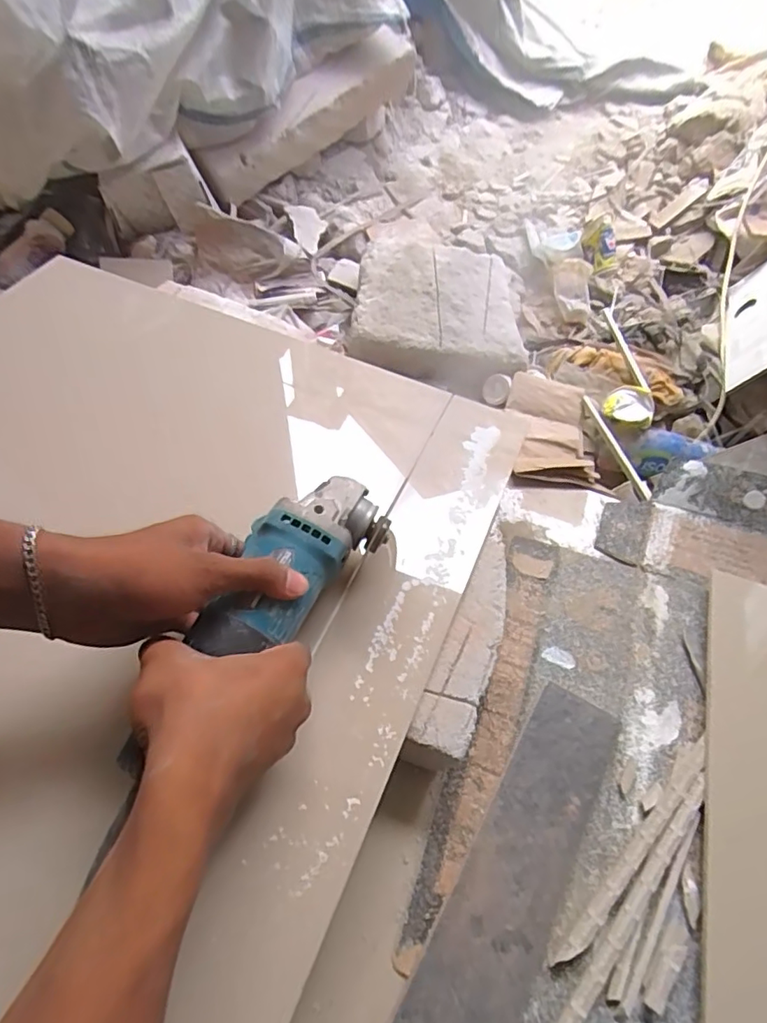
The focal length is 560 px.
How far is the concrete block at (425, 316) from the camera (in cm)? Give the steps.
Edge pixels: (351, 313), (527, 356)
True span ≈ 26.8 cm
Apparent span = √((527 − 351)² + (356 − 313)²) = 181 px
Distance from the camera = focal length × true span ÷ apparent span = 560 × 26.8 ÷ 181 = 82.9 cm
